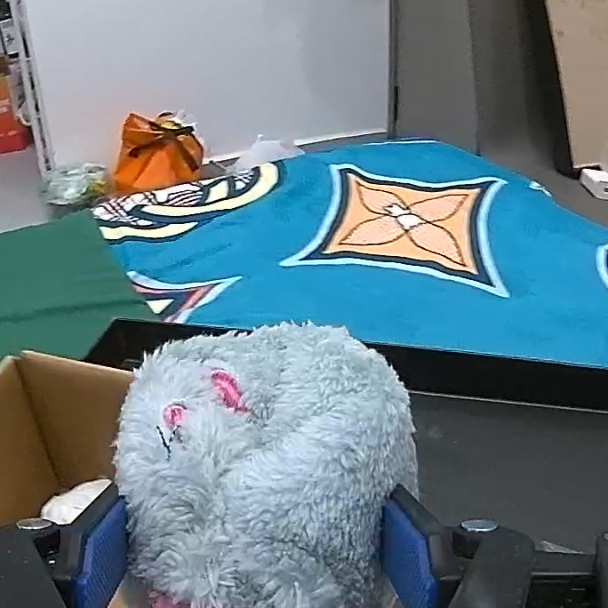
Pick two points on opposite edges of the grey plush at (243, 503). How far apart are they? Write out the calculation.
Physical span ~ 4.8 cm
Edges: (128, 510), (386, 496)
Span in pixels = sqrt((386 - 128)**2 + (510 - 496)**2) = 258 px
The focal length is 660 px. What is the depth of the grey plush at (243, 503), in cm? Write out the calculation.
Distance = focal length * physical span / span in pixels = 660 * 4.8 / 258 = 12.3 cm
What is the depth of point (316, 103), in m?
1.67
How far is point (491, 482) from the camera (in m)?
0.35
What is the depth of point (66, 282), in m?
0.56
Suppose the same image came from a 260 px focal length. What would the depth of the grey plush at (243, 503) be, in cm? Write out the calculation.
Distance = focal length * physical span / span in pixels = 260 * 4.8 / 258 = 4.8 cm
